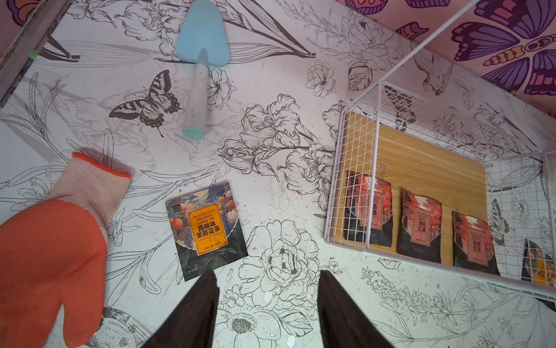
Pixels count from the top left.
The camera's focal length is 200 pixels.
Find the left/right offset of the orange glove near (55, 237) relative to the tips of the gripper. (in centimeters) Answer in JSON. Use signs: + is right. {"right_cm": -22.1}
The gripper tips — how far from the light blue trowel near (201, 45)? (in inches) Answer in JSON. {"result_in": 11.7}
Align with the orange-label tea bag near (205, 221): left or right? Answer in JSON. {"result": "left"}
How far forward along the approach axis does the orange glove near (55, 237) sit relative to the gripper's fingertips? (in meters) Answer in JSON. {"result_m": 0.088}
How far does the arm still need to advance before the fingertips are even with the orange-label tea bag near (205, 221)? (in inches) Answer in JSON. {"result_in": 4.9}
